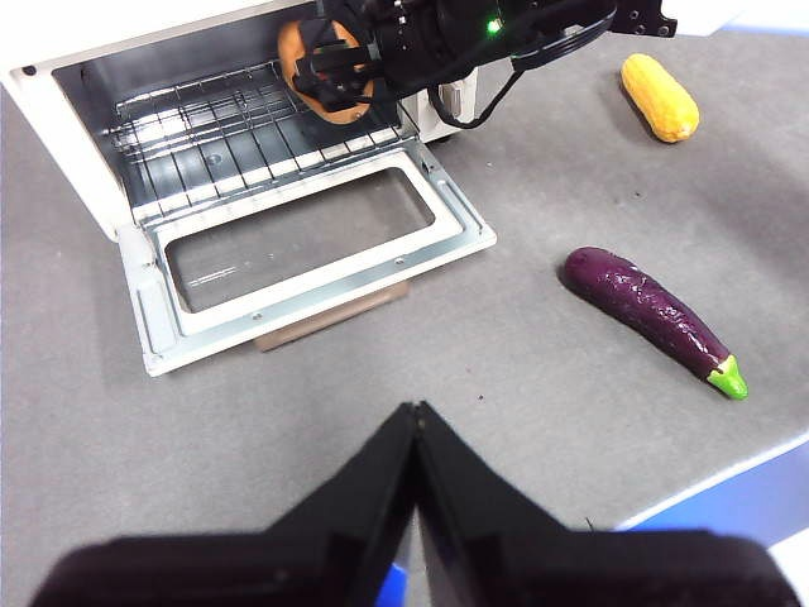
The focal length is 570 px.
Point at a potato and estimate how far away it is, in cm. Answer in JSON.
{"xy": [292, 49], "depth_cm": 45.5}
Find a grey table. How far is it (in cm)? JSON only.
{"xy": [531, 381], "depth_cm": 45.6}
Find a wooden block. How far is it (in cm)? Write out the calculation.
Pixel: (331, 320)
Edges: (256, 346), (408, 287)
Span in pixels = sqrt((408 - 256)^2 + (346 - 287)^2) = 163 px
Physical span: about 13.9 cm
Distance = focal length * physical span / span in pixels = 570 * 13.9 / 163 = 48.6 cm
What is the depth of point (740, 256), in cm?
52.1
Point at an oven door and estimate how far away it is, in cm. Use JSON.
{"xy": [305, 247], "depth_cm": 53.9}
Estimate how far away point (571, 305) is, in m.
0.496
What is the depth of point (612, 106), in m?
0.643
